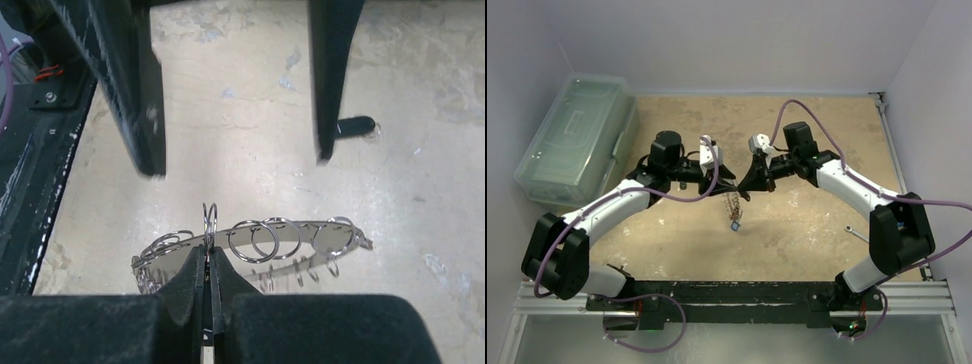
Should the TCP slide left or right to align with the black-headed key seen at x=355, y=126? Tell me briefly.
Right, I think.

Can you tell how far the black-headed key seen at x=355, y=126 is from the camera? Answer in a sentence.
I'd estimate 13.6 inches.

